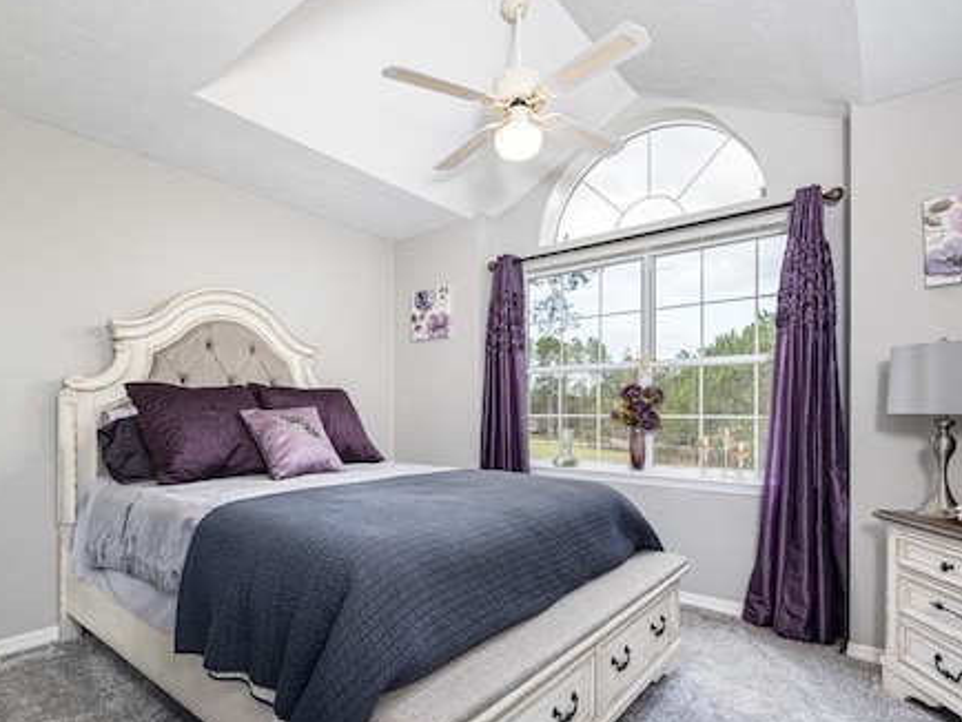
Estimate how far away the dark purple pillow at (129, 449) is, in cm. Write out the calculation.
Endpoints: (116, 417), (136, 483)
Actual size ≈ 30.9 cm
Apparent size = sqrt((136 - 116)^2 + (483 - 417)^2) = 69 px
Focal length ≈ 550 px
Depth = focal length * actual size / apparent size = 550 * 30.9 / 69 = 246.3 cm
